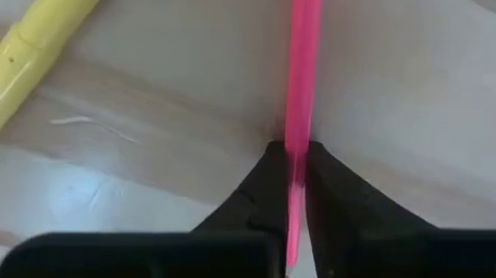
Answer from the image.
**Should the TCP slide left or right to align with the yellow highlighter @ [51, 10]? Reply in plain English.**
With respect to the fingers, the yellow highlighter @ [51, 10] is located on the left.

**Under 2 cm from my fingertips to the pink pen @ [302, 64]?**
No.

